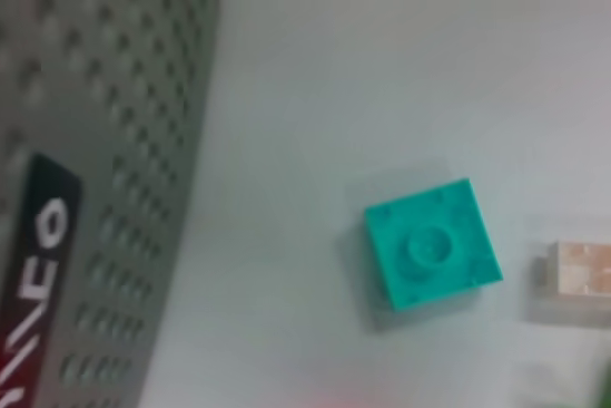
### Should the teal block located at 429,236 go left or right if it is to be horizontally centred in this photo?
left

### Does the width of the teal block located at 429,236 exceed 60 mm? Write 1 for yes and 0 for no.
0

